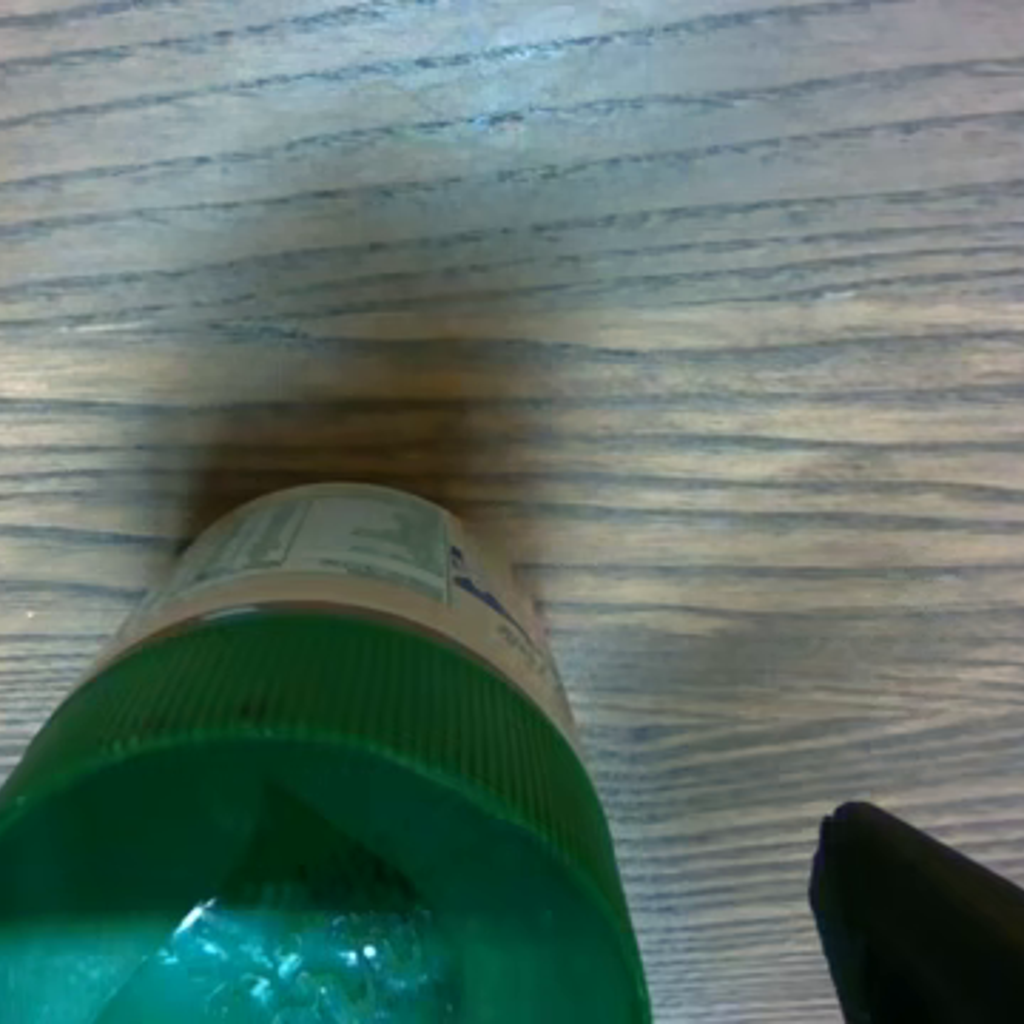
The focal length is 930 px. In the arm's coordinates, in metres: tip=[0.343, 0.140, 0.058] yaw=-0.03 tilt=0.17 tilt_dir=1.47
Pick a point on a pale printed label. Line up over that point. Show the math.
Pale printed label: at (348, 544)
Where the gripper would land: (405, 846)
Error right in the image ≈ -0.007 m
Error up in the image ≈ 0.025 m
Image right, in the arm's axes = (cos(yaw), sin(yaw)) = (cos(-0.03), sin(-0.03)) = (1.000, -0.030)
Image up, in the arm's axes = (-sin(yaw), cos(yaw)) = (0.030, 1.000)
Move = error right * image right + error up * image up = -0.007 * (1.000, -0.030) + 0.025 * (0.030, 1.000) = (-0.006, 0.025) m
Target = tip + move = (0.343, 0.140) + (-0.006, 0.025) = (0.337, 0.165) m
Length of the move = sqrt((-0.006)^2 + 0.025^2) = 0.026 m
Lined up already (within 0.02 m)? 0.026 >= 0.02, so no
